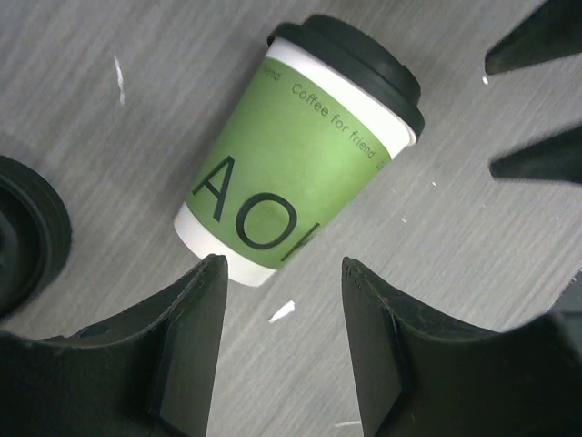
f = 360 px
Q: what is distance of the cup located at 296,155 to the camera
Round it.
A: The cup located at 296,155 sits about 15 cm away.
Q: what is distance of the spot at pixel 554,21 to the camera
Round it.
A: The spot at pixel 554,21 sits about 15 cm away.
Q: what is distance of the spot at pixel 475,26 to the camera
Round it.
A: The spot at pixel 475,26 sits about 24 cm away.
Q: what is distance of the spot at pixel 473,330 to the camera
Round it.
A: The spot at pixel 473,330 sits about 7 cm away.
